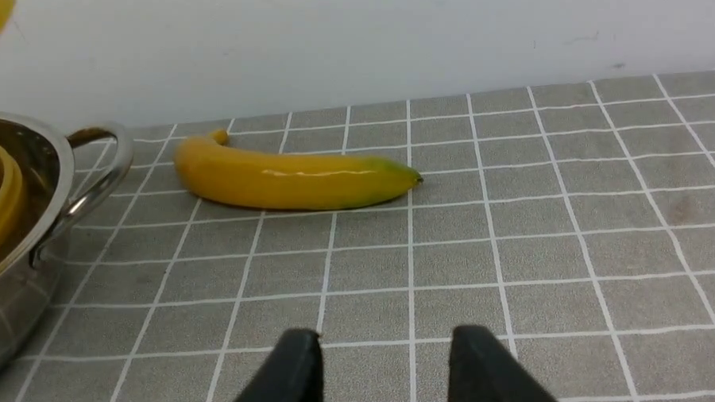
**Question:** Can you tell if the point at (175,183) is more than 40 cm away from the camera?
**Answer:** yep

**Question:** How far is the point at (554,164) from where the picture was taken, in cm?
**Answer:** about 46.2 cm

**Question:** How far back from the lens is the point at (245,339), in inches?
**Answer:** about 15.0 in

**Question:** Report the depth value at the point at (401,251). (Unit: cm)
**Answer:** about 41.7 cm

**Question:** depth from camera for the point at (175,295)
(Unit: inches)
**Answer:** about 16.5 in

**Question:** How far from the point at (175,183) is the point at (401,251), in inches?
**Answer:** about 7.5 in

